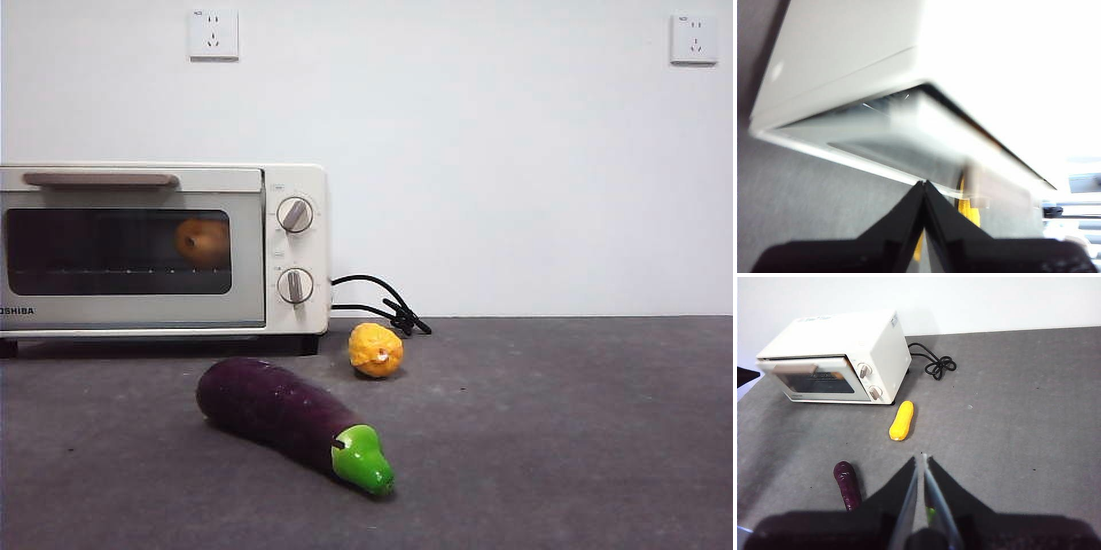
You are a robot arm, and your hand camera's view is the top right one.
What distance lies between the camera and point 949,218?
0.296 feet

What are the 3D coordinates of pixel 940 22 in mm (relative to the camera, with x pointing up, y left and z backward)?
(56, -9, -128)

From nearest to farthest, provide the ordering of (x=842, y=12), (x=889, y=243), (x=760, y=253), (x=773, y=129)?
(x=889, y=243) → (x=842, y=12) → (x=773, y=129) → (x=760, y=253)

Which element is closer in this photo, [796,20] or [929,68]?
[929,68]

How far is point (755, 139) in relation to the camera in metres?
0.239

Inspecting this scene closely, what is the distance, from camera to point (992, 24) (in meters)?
0.181

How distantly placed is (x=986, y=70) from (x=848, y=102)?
88 millimetres

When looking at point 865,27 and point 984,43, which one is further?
point 984,43

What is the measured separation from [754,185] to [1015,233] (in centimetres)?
70.9

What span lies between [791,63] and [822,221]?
0.559 feet

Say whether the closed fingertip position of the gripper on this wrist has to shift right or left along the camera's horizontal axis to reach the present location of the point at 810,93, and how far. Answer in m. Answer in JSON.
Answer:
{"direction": "left", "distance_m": 0.072}

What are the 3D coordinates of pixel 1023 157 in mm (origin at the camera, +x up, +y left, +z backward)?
(-18, -87, -224)

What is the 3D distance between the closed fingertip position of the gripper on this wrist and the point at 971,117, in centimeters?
6.0

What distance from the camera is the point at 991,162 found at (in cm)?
21.9

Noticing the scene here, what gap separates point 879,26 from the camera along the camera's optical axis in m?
0.137

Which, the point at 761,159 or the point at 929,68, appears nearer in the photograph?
the point at 929,68

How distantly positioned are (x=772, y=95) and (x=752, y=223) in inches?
4.58

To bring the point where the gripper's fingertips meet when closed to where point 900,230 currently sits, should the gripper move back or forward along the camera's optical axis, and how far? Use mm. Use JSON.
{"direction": "back", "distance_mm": 40}

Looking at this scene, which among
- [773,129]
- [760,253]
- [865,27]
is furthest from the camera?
[760,253]

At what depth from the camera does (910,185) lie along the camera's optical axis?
16.06 inches

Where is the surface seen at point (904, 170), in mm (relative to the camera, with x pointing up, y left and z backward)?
(-48, 27, -368)

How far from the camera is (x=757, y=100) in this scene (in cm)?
21.8

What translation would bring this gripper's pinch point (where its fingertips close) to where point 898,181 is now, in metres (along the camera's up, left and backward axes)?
(-0.037, 0.038, -0.262)

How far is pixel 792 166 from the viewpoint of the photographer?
0.263 m

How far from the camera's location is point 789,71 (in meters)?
0.191

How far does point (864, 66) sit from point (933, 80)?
39mm

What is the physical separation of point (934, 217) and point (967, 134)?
0.091m
